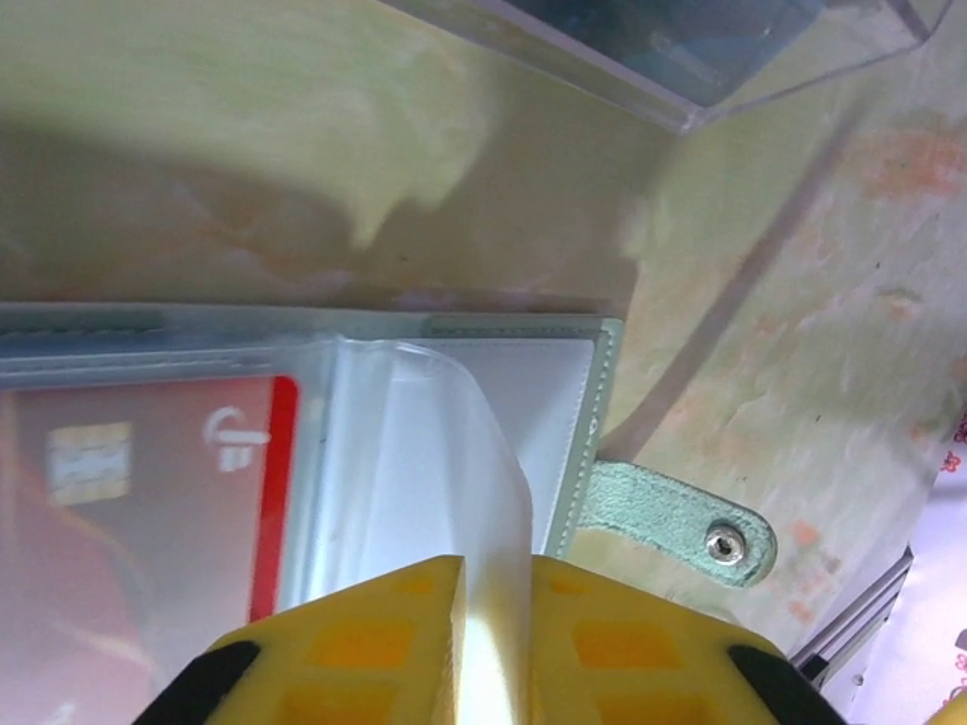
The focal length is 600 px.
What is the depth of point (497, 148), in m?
0.11
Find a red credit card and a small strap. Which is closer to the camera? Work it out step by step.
Red credit card: at (145, 490), depth ≈ 8.2 cm
Small strap: at (719, 536), depth ≈ 15.0 cm
Depths: 8.2 < 15.0
Answer: red credit card
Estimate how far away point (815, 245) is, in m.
0.21
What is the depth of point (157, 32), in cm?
7.3
